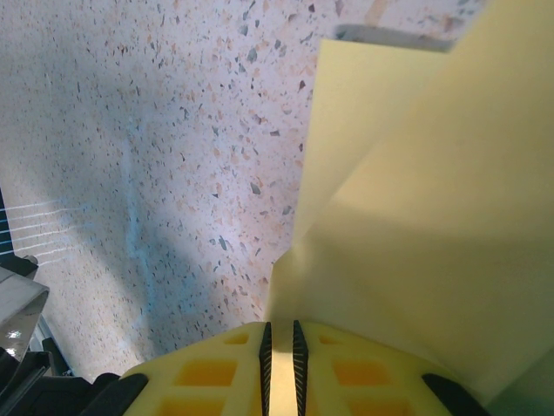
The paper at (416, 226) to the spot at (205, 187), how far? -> 73 mm.
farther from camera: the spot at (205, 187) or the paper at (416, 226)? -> The spot at (205, 187).
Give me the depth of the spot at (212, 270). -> 122 mm.
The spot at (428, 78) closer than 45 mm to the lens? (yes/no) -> No.
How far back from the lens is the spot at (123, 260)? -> 186 mm.
